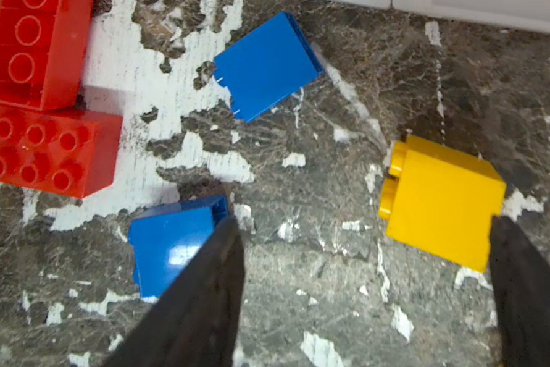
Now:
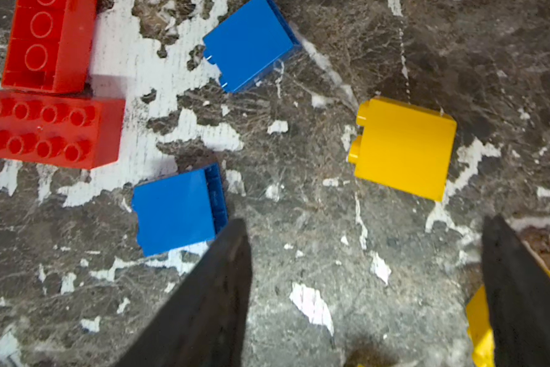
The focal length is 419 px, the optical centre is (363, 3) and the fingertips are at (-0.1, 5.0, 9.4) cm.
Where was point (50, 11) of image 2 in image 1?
[39, 15]
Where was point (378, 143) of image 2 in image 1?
[415, 201]
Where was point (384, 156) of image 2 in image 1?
[421, 215]
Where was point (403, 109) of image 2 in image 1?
[446, 164]
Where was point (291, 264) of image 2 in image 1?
[303, 312]
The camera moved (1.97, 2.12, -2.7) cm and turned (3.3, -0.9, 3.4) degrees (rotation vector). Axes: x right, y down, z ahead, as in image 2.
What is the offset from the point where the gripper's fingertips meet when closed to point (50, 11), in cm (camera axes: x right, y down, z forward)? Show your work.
In image 1: (39, 15)
Lens distortion: small
Without the rotation = (39, 15) rotated by (-3.3, 0.9, -3.4) degrees = (50, 58)
Parallax in y = 58 − 11 = 47 px
Pixels from centre = 58 − 3 = 55 px
Depth = (focal length × move down − pixels from centre × move ahead) ÷ parallax = (419 × 2.12 − 55 × (-2.7)) ÷ 47 = (888.28 − (-148.5)) ÷ 47 = 1036.78 ÷ 47 = 22.1 cm
Right of the camera = (x − centre x) × depth ÷ focal length = (50 − 363) × 22.1 ÷ 419 = -16.5 cm
Down from the camera = (y − centre y) × depth ÷ focal length = (11 − 3) × 22.1 ÷ 419 = 0.4 cm
From the fingertips = (right, down, depth) − fingertips = (-16.5, 0.4, 22.1) − (-0.1, 5.0, 9.4) = (-16.4, -4.6, 12.7) cm
Is that point where the fingertips would close? no
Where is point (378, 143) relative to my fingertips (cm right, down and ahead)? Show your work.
In image 1: (415, 201)
Lens distortion: small
Without the rotation = (415, 201) rotated by (-3.3, 0.9, -3.4) degrees = (436, 228)
Parallax in y = 228 − 143 = 85 px
Pixels from centre = 228 − 3 = 225 px
Depth = (focal length × move down − pixels from centre × move ahead) ÷ parallax = (419 × 2.12 − 225 × (-2.7)) ÷ 85 = (888.28 − (-607.5)) ÷ 85 = 1495.78 ÷ 85 = 17.6 cm
Right of the camera ≈ 0.6 cm
Down from the camera ≈ 5.5 cm
From the fingertips = (right, down, depth) − fingertips = (0.6, 5.5, 17.6) − (-0.1, 5.0, 9.4) = (0.7, 0.5, 8.2) cm
Is that point where the fingertips would close? no
